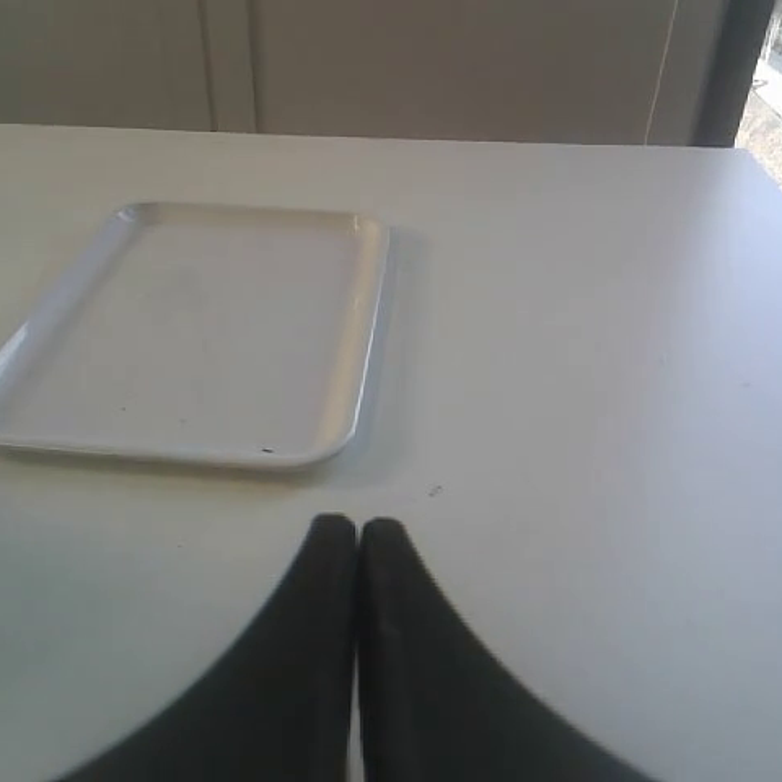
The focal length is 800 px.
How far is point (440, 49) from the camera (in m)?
0.755
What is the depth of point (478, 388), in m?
0.398
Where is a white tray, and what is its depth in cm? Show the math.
Pixel: (202, 338)
Endpoints: (28, 317), (369, 347)
Apparent span = √((369 - 28)² + (347 - 317)²) = 342 px
True span ≈ 19.3 cm
Depth = focal length · true span / apparent span = 800 · 19.3 / 342 = 45.1 cm
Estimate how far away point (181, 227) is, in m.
0.556
